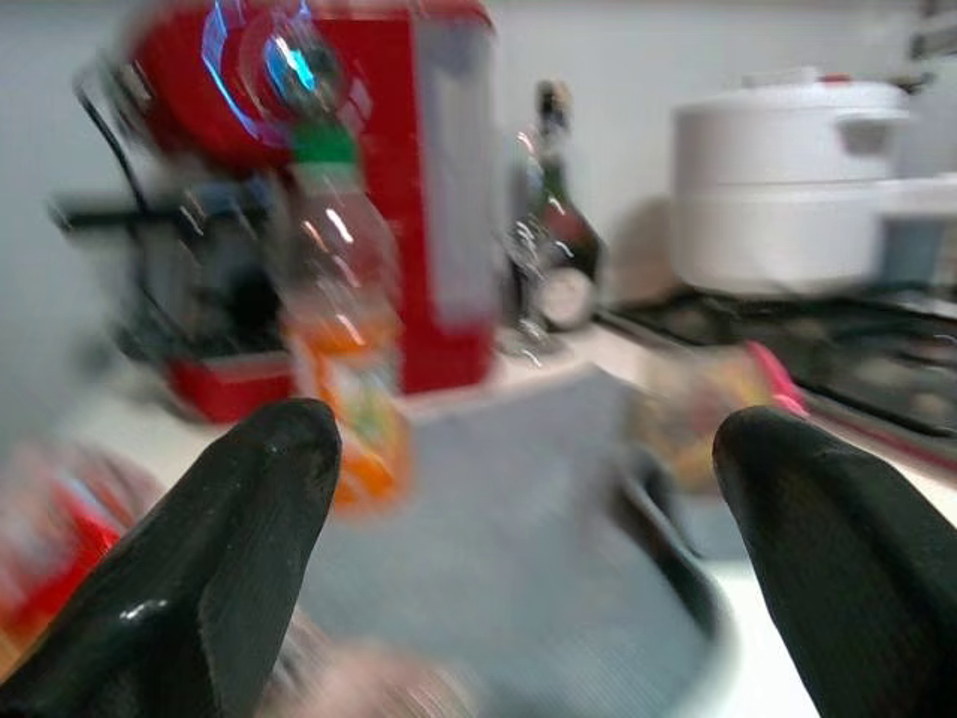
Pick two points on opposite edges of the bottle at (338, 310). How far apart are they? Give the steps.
Actual size ≈ 18.6 cm
Endpoints: (325, 126), (354, 513)
Size in pixels = √((354 - 325)² + (513 - 126)²) = 388 px
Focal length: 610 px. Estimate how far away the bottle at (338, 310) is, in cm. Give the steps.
Distance from the camera = focal length · actual size / size in pixels = 610 · 18.6 / 388 = 29.2 cm
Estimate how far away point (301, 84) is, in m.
0.372
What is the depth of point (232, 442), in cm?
7.6
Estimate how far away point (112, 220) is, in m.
0.454
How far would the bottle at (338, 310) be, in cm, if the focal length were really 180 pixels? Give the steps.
Distance from the camera = focal length · actual size / size in pixels = 180 · 18.6 / 388 = 8.6 cm
